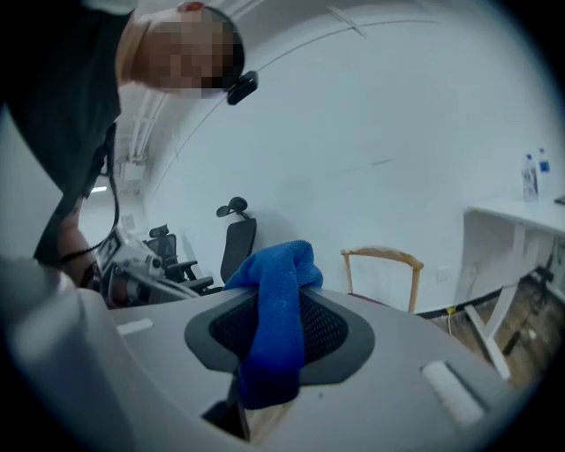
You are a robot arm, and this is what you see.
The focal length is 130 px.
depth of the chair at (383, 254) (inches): 19.9
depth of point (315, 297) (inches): 3.3
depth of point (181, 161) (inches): 58.7
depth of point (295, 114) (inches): 28.8
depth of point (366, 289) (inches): 29.1
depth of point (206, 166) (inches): 48.7
